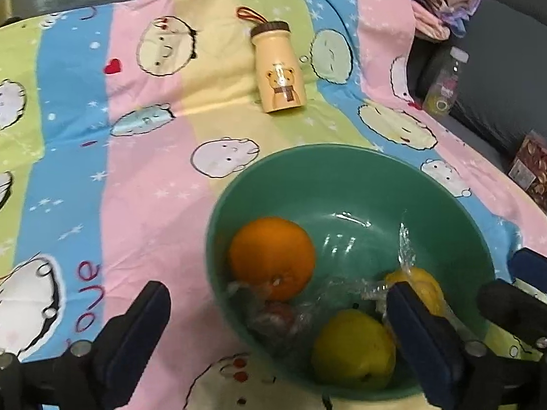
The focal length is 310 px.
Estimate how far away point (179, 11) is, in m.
0.383
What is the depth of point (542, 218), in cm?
37.4
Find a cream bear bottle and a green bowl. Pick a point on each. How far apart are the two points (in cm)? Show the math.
Cream bear bottle: pixel (279, 76), depth ≈ 42.3 cm
Green bowl: pixel (331, 151), depth ≈ 26.4 cm
Gap in the image plane ≈ 14.8 cm
Depth gap = 42.3 - 26.4 = 15.9 cm
Straight-line distance = √(gap in the image plane² + depth gap²) = √(14.8² + 15.9²) = 21.7 cm
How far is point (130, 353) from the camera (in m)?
0.074
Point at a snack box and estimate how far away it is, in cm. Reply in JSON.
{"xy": [541, 171], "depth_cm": 40.3}
